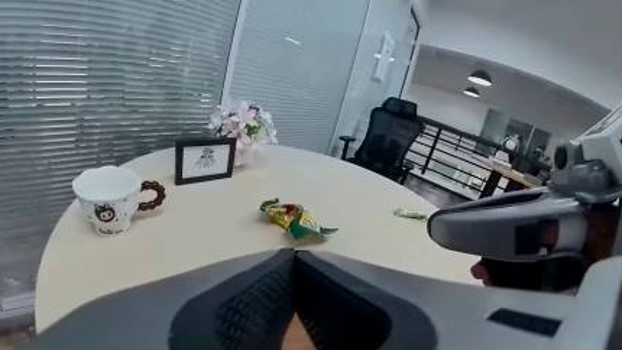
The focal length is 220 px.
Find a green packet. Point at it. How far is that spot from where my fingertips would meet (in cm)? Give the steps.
Where the fingertips would meet: pixel (307, 246), depth ≈ 11.0 cm
Green packet: pixel (290, 216), depth ≈ 40.8 cm
Ahead = object depth - fingertip depth = 40.8 - 11.0 = 29.8 cm
Right of the fingertips ≈ -1.2 cm
Down from the fingertips ≈ 8.2 cm
Total distance = √(ahead² + right² + down²) = √(29.8² + (-1.2)² + 8.2²) = 30.9 cm
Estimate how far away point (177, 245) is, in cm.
31.0
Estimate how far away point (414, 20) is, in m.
2.576
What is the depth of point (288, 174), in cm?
67.7
